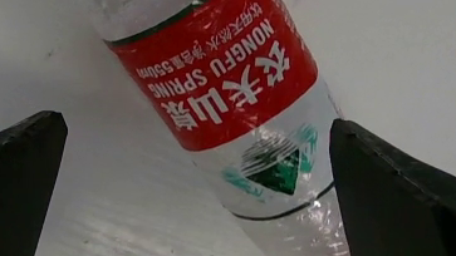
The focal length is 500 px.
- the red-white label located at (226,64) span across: 5.6 centimetres
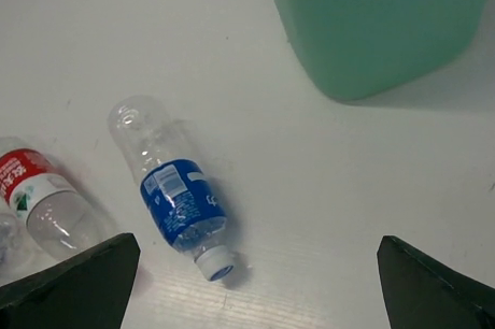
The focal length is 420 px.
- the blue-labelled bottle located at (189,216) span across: 6.0 centimetres
